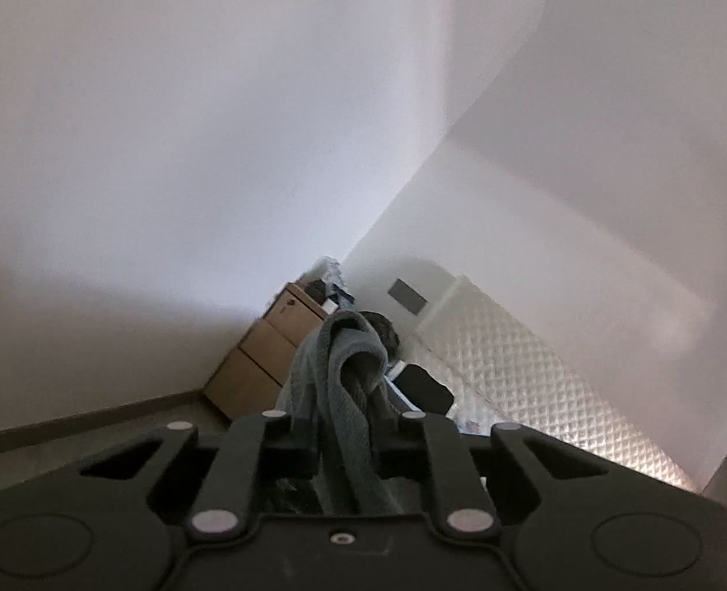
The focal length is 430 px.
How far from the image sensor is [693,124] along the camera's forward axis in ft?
5.857

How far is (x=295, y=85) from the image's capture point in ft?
2.692

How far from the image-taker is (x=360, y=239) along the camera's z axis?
1999 mm

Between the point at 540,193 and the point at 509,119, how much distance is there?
0.407m

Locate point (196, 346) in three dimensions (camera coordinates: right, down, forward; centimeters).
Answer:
(-51.6, 15.9, 128.2)

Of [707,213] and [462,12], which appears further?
[707,213]

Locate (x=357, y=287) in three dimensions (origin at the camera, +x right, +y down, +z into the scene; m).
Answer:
(-0.027, -0.038, 1.981)

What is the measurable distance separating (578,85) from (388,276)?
1450 millimetres

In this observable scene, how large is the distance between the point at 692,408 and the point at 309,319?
1886mm

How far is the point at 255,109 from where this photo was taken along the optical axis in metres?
0.772

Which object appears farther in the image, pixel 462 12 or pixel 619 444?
pixel 619 444

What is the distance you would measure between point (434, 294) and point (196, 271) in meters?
1.170

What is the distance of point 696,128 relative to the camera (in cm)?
178.0

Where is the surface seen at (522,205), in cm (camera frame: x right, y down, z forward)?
(74.0, -41.2, 190.8)

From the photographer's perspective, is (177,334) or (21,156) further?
(177,334)

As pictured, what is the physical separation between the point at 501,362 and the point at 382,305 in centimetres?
57.9

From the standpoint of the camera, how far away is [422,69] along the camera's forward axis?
4.067ft

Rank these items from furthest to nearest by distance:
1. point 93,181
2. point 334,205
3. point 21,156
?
point 334,205 > point 93,181 > point 21,156

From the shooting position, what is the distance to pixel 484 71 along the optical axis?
1.756m

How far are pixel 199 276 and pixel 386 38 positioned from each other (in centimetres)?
75.5

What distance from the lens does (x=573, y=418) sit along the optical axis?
1.667m

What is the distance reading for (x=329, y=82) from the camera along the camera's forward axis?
35.78 inches

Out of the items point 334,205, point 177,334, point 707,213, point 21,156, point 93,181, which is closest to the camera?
point 21,156
